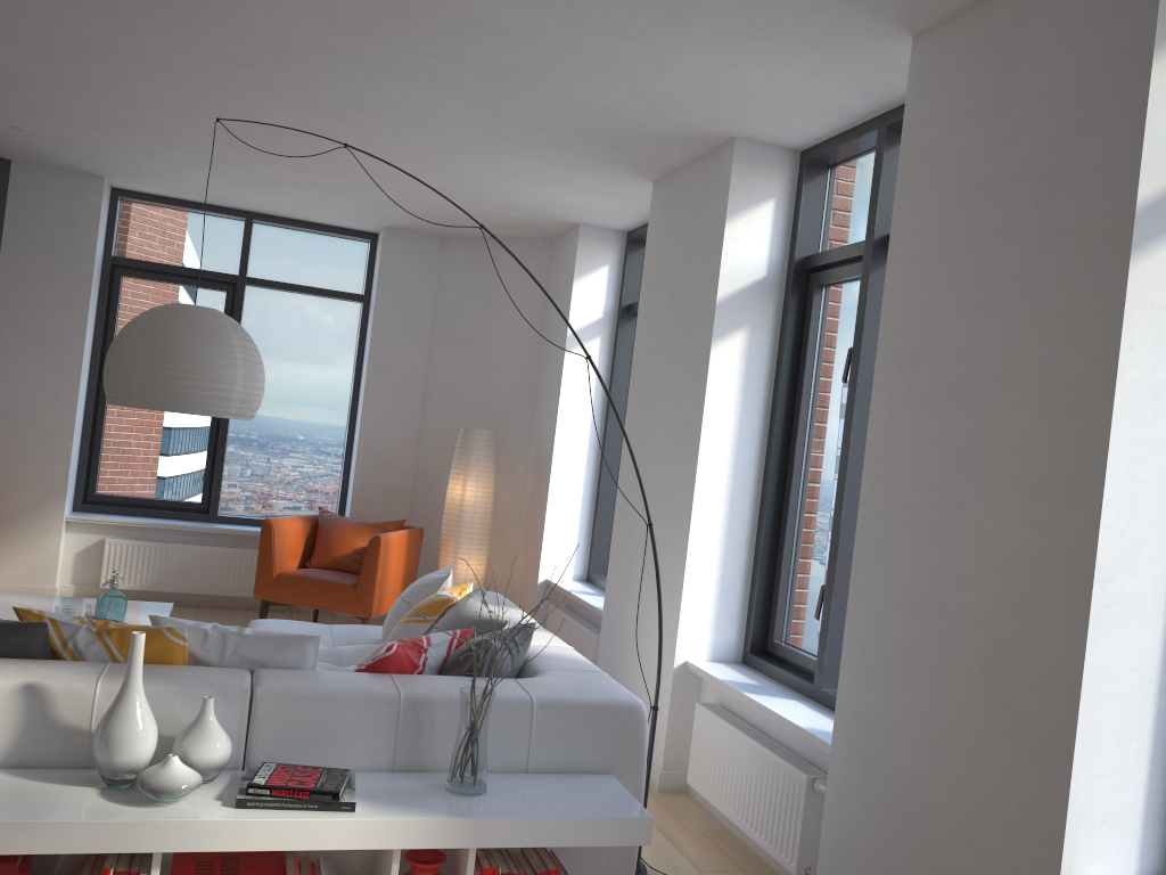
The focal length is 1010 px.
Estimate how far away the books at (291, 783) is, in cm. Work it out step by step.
Edge pixels: (249, 779), (346, 787)
Real size ≈ 26.0 cm
Size in the image = √((346 - 249)² + (787 - 779)²) = 97 px
Distance = focal length × real size / size in the image = 1010 × 26.0 / 97 = 270.7 cm
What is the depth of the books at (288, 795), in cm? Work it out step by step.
Edge pixels: (239, 785), (355, 789)
Real size ≈ 31.2 cm
Size in the image = √((355 - 239)² + (789 - 785)²) = 116 px
Distance = focal length × real size / size in the image = 1010 × 31.2 / 116 = 271.7 cm
